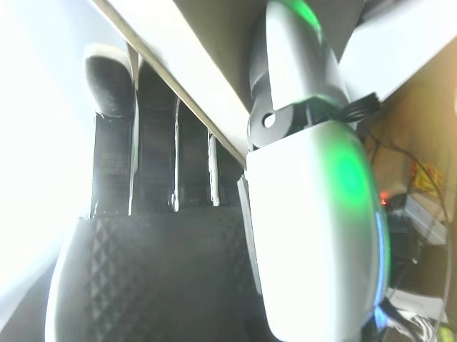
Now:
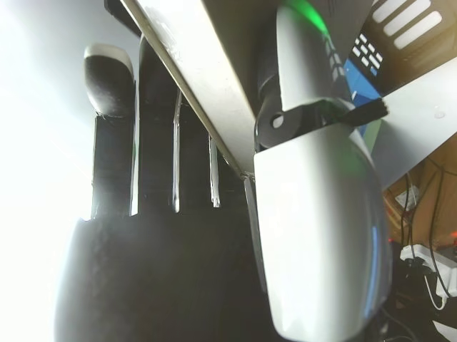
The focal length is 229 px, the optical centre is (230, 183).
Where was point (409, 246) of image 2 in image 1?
hidden
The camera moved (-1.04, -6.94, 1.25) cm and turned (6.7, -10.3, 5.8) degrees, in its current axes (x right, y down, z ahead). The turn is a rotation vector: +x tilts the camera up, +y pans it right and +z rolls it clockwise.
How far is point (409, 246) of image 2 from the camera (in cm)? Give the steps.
Match in image 1: hidden, so can't triangulate
Depth ≈ 65.5 cm
